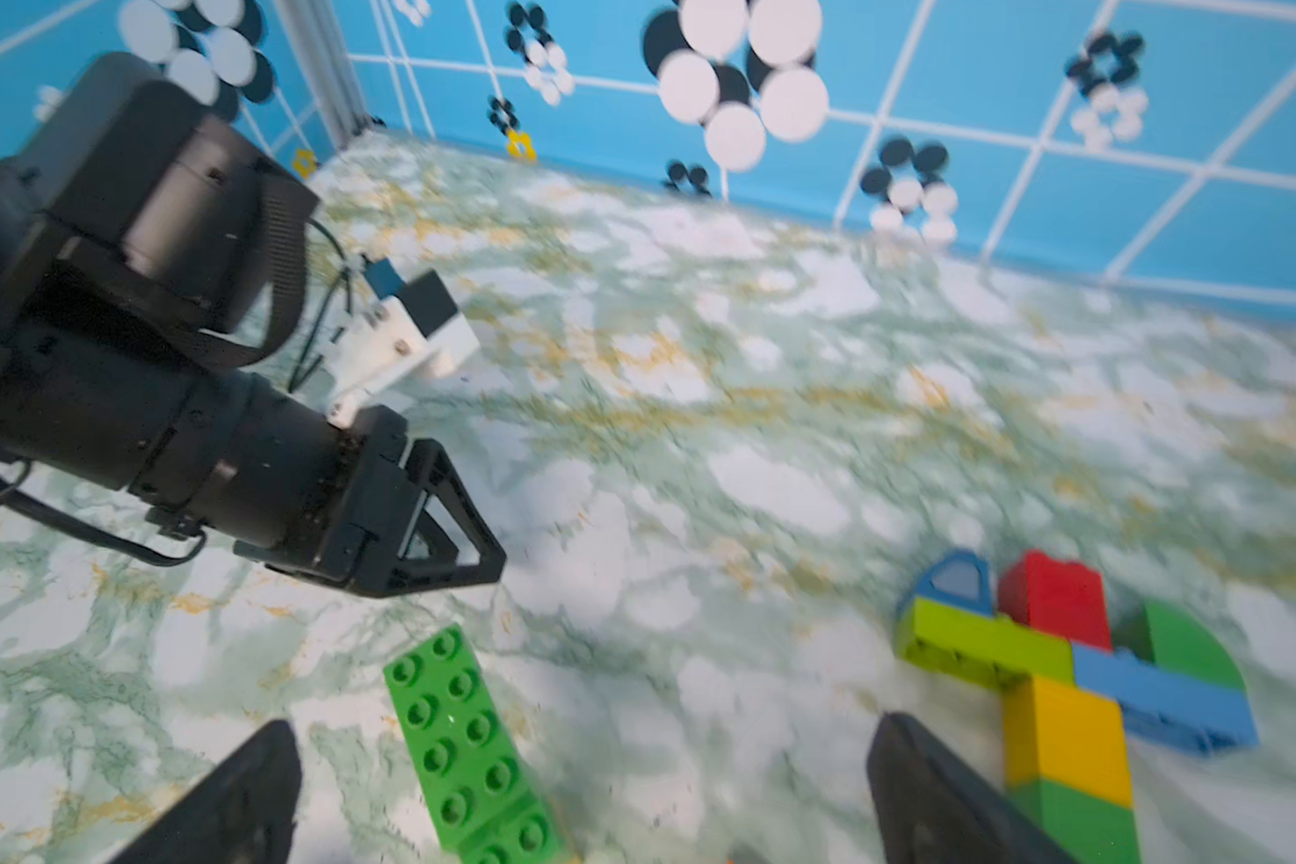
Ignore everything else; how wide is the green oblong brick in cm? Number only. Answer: 3.0
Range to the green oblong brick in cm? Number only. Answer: 19.0
